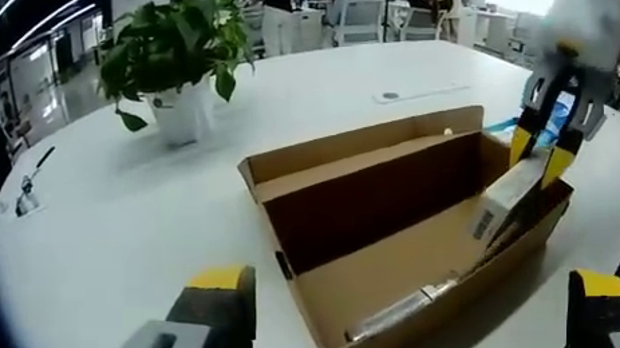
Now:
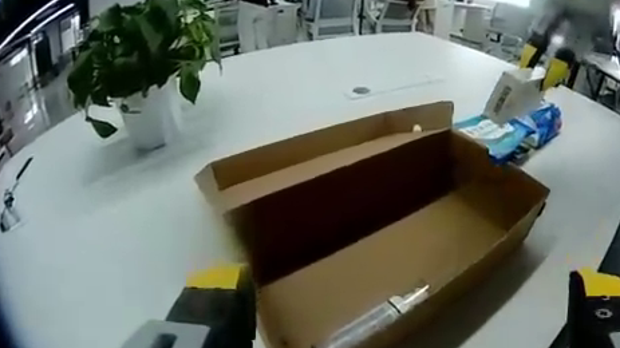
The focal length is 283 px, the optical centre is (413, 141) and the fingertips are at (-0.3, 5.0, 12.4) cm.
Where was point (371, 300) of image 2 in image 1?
[404, 289]
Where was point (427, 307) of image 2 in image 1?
[456, 296]
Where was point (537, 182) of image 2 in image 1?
[562, 182]
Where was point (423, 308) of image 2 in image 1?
[453, 297]
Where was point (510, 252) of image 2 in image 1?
[534, 249]
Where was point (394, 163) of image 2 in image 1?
[426, 163]
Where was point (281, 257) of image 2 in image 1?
[316, 248]
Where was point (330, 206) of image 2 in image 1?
[366, 200]
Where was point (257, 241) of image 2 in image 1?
[292, 233]
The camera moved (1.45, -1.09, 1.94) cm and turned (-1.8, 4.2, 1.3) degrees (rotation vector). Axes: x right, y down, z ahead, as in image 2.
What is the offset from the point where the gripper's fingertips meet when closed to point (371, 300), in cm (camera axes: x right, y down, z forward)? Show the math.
Same point in image 1: (404, 289)
Lens distortion: too large to triangulate
Depth ≈ 24.2 cm
Right of the camera ≈ -4.1 cm
Down from the camera ≈ 15.4 cm
From the fingertips = (right, down, depth) - fingertips = (-4.1, 15.4, 24.2) - (-0.3, 5.0, 12.4) = (-3.8, 10.4, 11.8) cm
Is that point where the fingertips would close? no
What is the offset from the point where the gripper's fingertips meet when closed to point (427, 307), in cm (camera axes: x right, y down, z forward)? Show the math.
Same point in image 1: (456, 296)
Lens distortion: too large to triangulate
Depth ≈ 18.7 cm
Right of the camera ≈ 1.1 cm
Down from the camera ≈ 12.4 cm
From the fingertips = (right, down, depth) - fingertips = (1.1, 12.4, 18.7) - (-0.3, 5.0, 12.4) = (1.4, 7.4, 6.3) cm
Is that point where the fingertips would close? no
